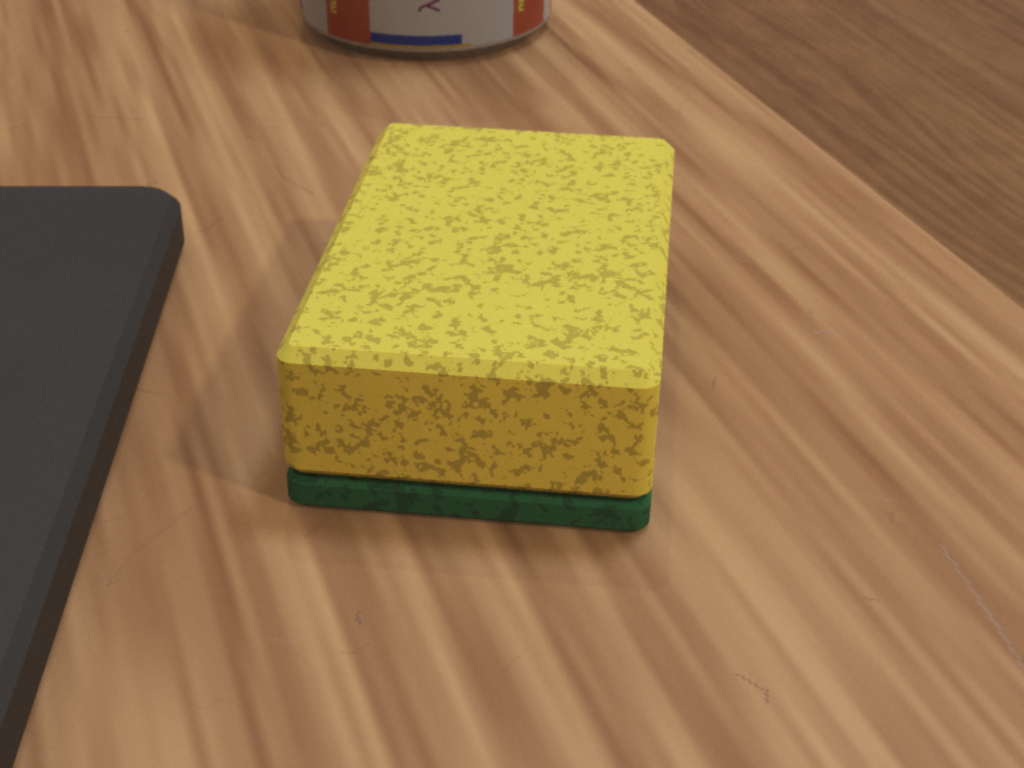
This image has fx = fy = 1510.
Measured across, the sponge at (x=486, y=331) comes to 5.9 centimetres.
